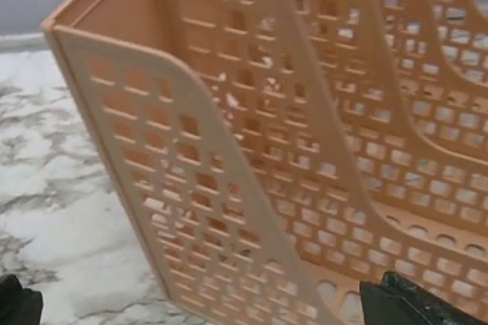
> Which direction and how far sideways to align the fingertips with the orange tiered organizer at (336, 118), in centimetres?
right by 7.3 cm
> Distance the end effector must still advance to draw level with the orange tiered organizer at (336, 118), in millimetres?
176 mm
